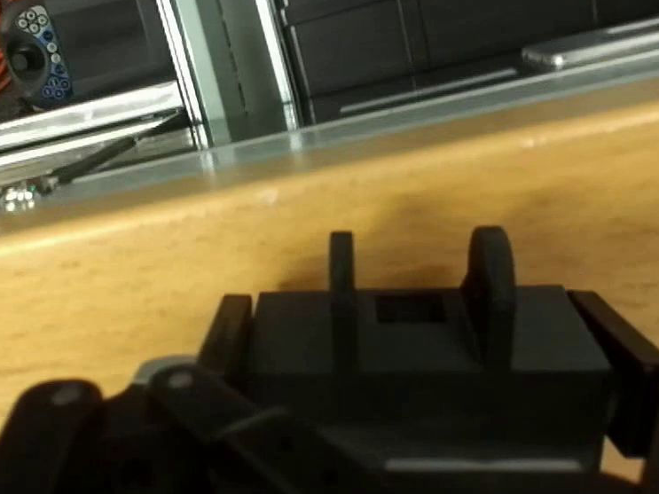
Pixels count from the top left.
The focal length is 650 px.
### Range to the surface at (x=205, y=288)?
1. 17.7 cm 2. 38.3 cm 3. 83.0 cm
1

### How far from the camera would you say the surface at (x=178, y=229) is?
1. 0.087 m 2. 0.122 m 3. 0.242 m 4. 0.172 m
4

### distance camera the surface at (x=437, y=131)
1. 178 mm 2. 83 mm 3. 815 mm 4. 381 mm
1

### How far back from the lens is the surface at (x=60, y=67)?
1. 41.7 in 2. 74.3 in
1

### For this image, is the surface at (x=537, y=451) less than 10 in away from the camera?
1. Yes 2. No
1

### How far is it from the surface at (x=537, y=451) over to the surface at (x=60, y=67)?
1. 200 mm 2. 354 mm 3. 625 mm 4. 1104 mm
4

